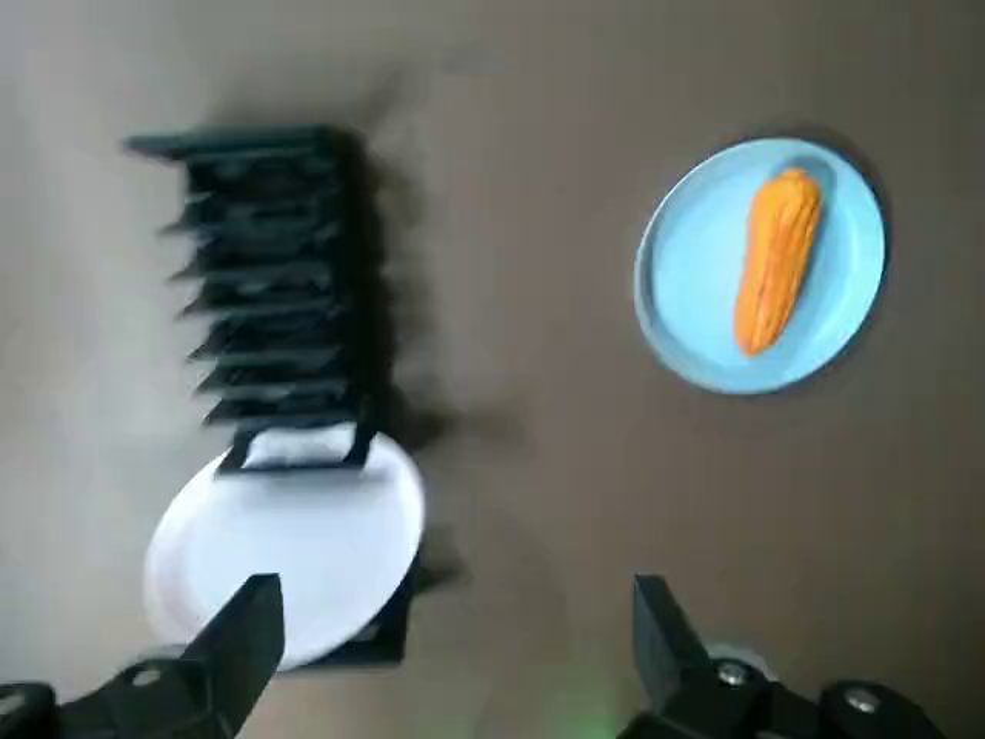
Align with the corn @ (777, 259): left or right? The corn @ (777, 259)? right.
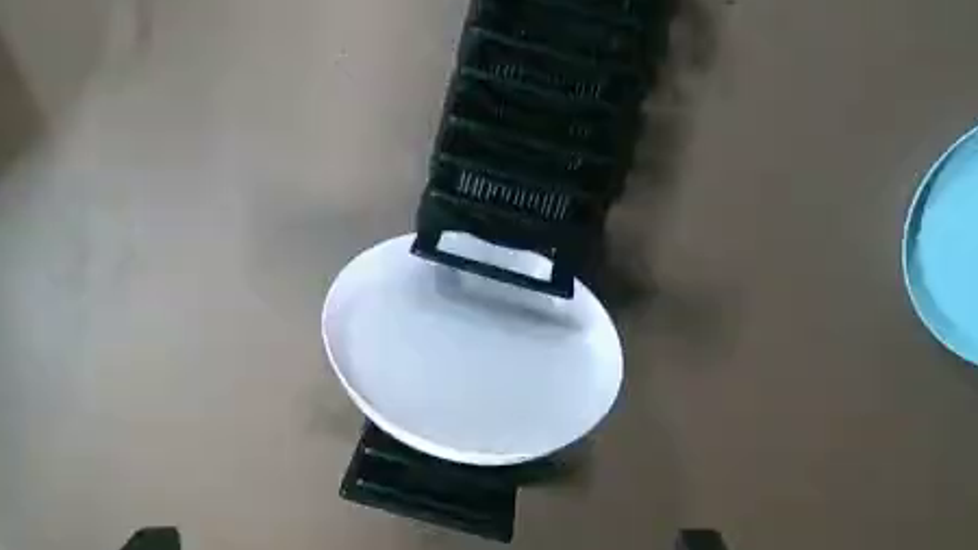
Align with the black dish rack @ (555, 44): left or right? The black dish rack @ (555, 44)? right.
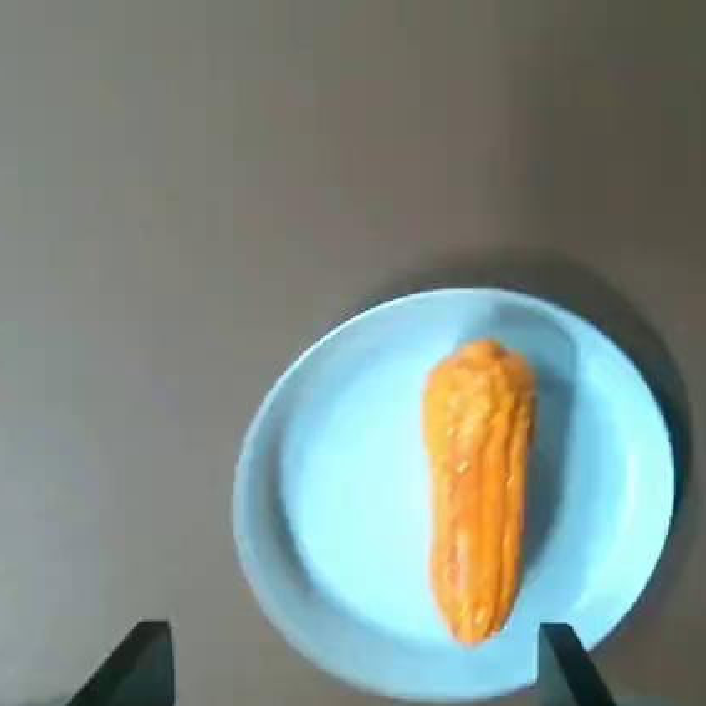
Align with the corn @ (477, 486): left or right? The corn @ (477, 486)? right.
